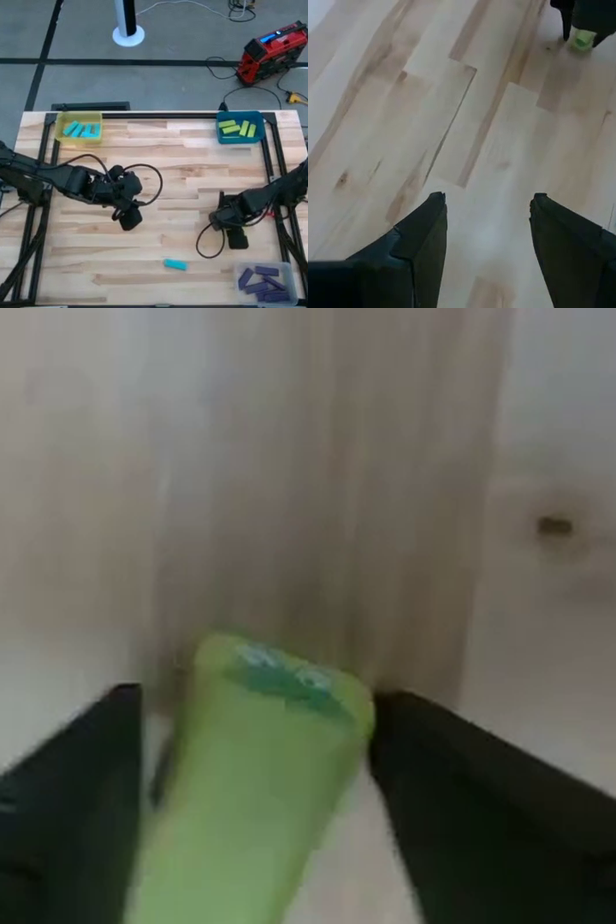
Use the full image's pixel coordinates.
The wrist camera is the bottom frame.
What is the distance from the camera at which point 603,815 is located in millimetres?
71

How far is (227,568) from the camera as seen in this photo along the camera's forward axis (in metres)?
0.08

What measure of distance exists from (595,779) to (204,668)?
0.05 metres

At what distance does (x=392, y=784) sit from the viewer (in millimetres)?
91

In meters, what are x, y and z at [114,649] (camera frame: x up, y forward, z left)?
(-0.004, 0.083, 0.022)

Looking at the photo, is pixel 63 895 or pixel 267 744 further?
pixel 267 744

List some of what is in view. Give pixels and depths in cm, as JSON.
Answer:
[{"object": "yellow-green block", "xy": [253, 760], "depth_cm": 8.5}]

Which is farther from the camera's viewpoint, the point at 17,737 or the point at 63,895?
the point at 17,737

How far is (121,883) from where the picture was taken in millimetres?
84

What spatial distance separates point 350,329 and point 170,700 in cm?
4.4

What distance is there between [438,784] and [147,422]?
4.8cm

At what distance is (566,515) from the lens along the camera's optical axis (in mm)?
77

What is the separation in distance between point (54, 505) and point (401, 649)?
0.04 m

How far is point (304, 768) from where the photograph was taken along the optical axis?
8.6cm

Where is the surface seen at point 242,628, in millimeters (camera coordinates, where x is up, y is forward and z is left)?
(-1, 82, 7)

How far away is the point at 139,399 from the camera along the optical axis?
0.07m

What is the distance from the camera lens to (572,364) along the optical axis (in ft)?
0.23
